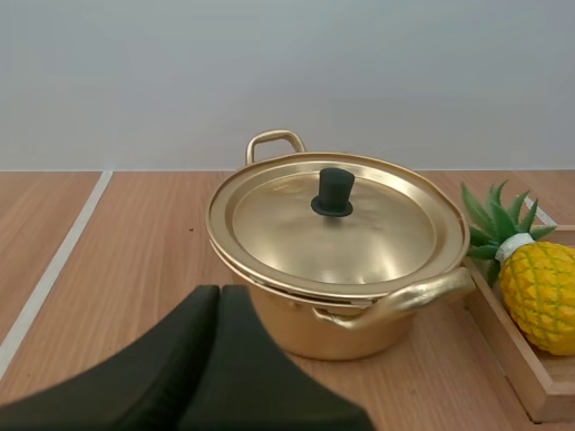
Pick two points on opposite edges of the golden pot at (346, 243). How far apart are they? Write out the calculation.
True size ≈ 18.6 cm
Edges: (269, 131), (405, 331)
Size in the image = √((405 - 269)² + (331 - 131)²) = 242 px
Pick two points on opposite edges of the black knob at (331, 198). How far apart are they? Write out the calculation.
True size ≈ 3.1 cm
Edges: (331, 216), (333, 168)
Size in the image = √((333 - 331)² + (216 - 168)²) = 48 px
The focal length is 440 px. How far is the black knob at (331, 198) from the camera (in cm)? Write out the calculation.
Depth = focal length × true size / size in the image = 440 × 3.1 / 48 = 28.4 cm
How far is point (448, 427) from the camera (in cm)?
23.7
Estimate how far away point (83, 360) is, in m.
0.270
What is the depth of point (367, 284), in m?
0.229
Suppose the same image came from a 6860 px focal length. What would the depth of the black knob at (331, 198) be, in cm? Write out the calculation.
Depth = focal length × true size / size in the image = 6860 × 3.1 / 48 = 443.0 cm
